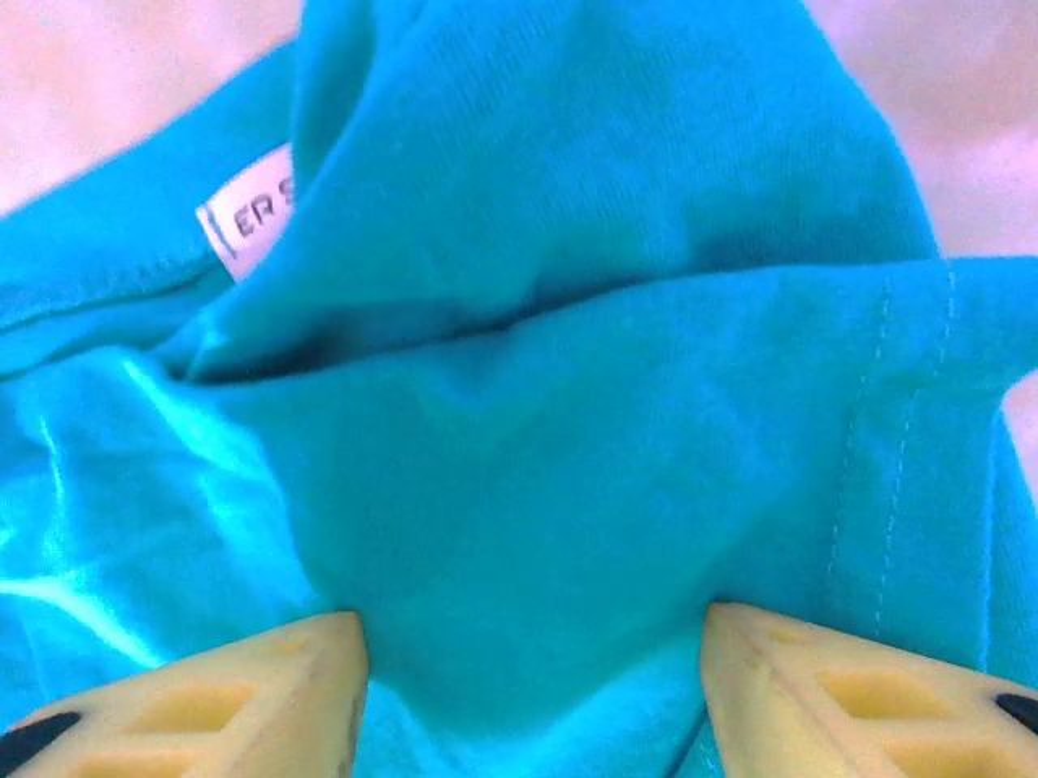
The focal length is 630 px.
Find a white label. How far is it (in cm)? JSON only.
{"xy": [244, 218], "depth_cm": 9.2}
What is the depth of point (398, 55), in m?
0.081
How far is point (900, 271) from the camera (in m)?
0.081
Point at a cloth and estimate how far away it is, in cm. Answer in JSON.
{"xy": [604, 347], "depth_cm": 8.5}
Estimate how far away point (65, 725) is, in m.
0.062
